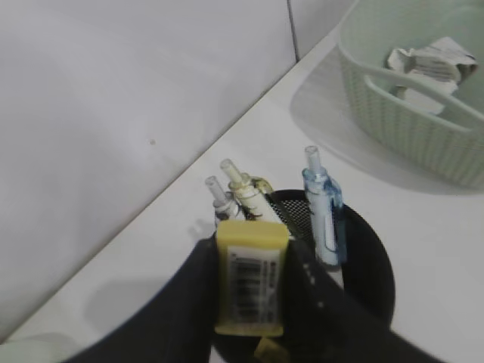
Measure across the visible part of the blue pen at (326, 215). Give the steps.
Real size ≈ 1.4 cm
Edge pixels: (311, 218), (343, 212)
Size in the image = sqrt((343 - 311)^2 + (218 - 212)^2) = 33 px
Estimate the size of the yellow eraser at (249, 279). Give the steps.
Real size ≈ 3.4 cm
Edge pixels: (246, 335), (253, 221)
Size in the image = sqrt((253 - 246)^2 + (335 - 221)^2) = 114 px
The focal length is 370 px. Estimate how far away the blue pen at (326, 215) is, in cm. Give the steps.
Distance from the camera = focal length * real size / size in the image = 370 * 1.4 / 33 = 15.7 cm
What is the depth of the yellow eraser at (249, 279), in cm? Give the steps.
Distance from the camera = focal length * real size / size in the image = 370 * 3.4 / 114 = 11.0 cm
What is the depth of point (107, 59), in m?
0.218
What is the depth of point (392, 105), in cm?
22.2
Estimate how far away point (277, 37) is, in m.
0.318
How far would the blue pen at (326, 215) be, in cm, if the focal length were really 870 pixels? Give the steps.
Distance from the camera = focal length * real size / size in the image = 870 * 1.4 / 33 = 36.9 cm
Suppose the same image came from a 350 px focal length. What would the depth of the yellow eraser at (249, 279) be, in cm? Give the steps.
Distance from the camera = focal length * real size / size in the image = 350 * 3.4 / 114 = 10.4 cm
